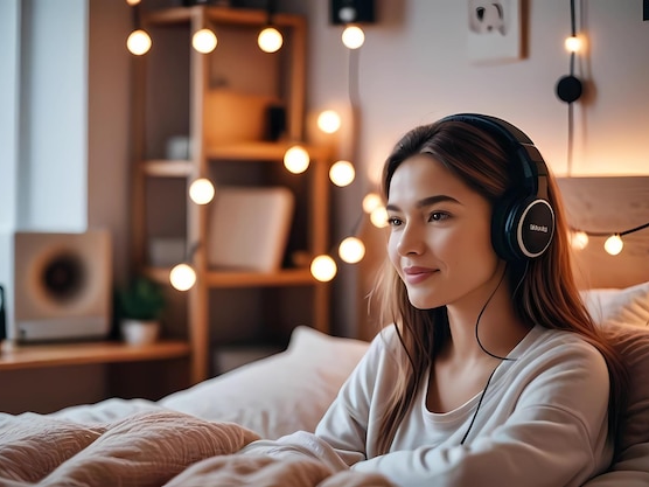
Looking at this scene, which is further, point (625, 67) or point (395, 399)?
point (625, 67)

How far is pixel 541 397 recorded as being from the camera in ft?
4.30

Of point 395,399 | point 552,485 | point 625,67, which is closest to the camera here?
point 552,485

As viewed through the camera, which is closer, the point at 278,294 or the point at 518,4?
the point at 518,4

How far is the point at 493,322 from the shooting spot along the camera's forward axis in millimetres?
1504

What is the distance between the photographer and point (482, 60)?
2.20m

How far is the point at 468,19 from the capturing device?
2246 mm

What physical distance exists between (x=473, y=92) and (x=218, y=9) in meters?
0.83

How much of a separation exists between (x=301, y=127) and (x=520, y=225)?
1544mm

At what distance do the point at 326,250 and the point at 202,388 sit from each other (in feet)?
2.41

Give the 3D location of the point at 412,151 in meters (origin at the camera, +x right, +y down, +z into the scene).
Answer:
(0.15, -0.15, 1.53)

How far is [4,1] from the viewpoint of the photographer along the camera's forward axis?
9.07 feet

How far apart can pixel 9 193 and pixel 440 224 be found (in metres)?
1.76

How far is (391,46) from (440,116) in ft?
0.95

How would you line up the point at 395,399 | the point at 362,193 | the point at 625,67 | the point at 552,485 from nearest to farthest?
the point at 552,485 < the point at 395,399 < the point at 625,67 < the point at 362,193

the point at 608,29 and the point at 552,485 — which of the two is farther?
the point at 608,29

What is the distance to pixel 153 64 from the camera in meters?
2.85

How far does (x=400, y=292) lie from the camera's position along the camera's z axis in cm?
165

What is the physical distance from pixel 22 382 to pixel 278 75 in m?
1.23

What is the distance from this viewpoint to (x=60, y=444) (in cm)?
134

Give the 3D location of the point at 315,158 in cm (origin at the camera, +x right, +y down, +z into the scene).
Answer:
(-3, -25, 269)

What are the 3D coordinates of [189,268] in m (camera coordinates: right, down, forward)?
(-0.36, 0.06, 2.43)

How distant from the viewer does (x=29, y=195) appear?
283 centimetres
